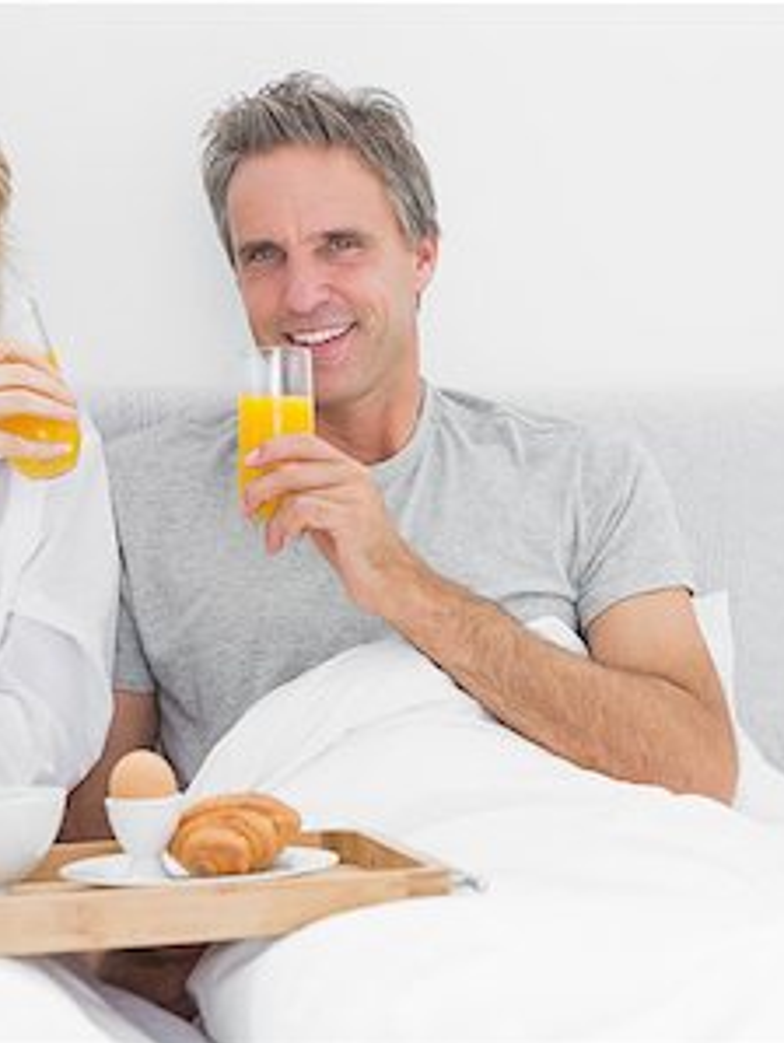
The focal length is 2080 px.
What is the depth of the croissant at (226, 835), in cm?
138.0
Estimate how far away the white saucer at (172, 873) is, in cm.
141.3
